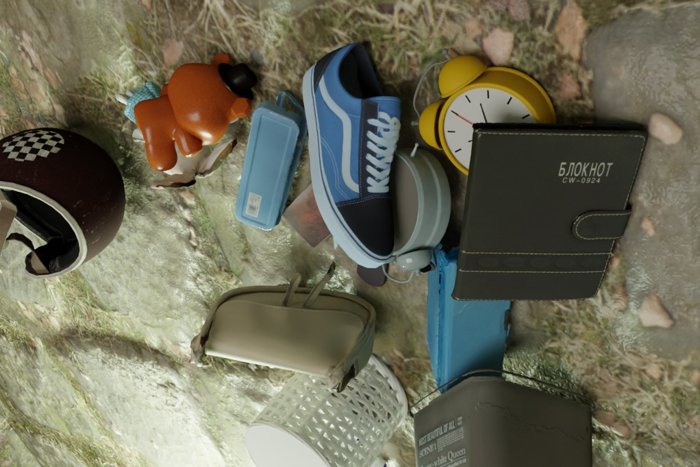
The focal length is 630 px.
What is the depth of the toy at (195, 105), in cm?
79.0
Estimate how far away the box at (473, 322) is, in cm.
79.6
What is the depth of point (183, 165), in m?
0.836
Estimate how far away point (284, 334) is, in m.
0.786
